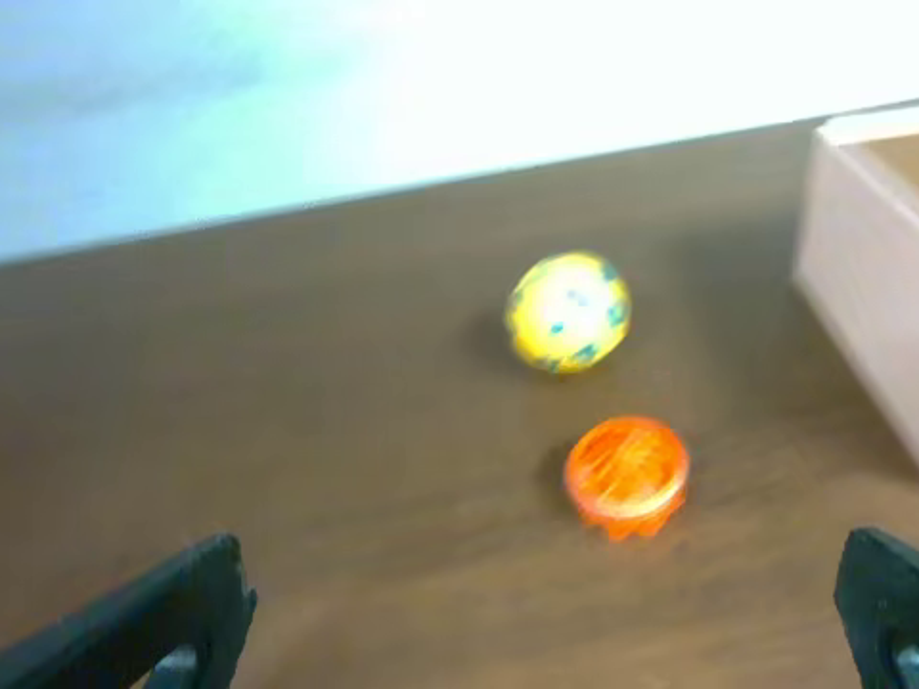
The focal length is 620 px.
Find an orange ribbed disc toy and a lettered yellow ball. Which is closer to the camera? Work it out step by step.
Orange ribbed disc toy: pixel (627, 467), depth ≈ 27.6 cm
Lettered yellow ball: pixel (567, 312), depth ≈ 32.6 cm
Depths: 27.6 < 32.6
Closer: orange ribbed disc toy
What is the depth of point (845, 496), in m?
0.282
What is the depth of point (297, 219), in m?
0.580
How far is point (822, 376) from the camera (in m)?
0.343
